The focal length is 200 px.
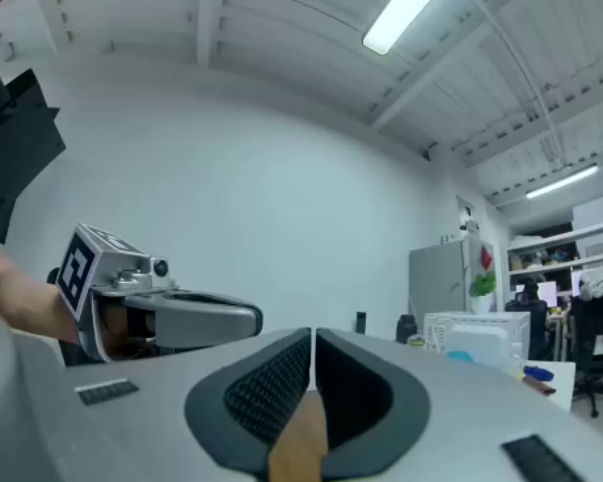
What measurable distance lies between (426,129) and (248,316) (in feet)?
8.11

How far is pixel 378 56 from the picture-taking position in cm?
112.6

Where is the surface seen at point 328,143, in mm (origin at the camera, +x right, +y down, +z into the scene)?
(214, -804, 1501)

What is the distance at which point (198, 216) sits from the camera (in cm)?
109.1

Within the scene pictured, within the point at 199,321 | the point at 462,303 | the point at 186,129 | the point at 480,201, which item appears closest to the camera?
the point at 199,321

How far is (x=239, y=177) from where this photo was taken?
121.3cm

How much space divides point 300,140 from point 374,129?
0.86 metres

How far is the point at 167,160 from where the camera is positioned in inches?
42.24

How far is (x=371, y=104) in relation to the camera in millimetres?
1599

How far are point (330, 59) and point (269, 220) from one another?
141.4 centimetres

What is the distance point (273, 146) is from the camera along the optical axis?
4.371ft

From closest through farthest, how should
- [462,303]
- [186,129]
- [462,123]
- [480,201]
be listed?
1. [462,303]
2. [186,129]
3. [462,123]
4. [480,201]

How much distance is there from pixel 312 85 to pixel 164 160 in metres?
1.41

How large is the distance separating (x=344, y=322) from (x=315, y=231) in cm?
64.6

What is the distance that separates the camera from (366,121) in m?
1.72

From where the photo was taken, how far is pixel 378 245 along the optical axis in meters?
1.46

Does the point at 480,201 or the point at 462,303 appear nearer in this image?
the point at 462,303

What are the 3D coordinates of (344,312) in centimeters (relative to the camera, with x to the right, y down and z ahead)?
(28.0, 48.2, 126.9)

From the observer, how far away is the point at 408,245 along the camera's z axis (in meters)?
1.57

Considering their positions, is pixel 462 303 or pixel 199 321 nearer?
pixel 199 321

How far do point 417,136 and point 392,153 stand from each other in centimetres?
53.4

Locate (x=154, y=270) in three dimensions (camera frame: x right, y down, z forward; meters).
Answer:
(-0.145, 0.030, 0.172)

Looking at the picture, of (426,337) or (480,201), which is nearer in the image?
(426,337)
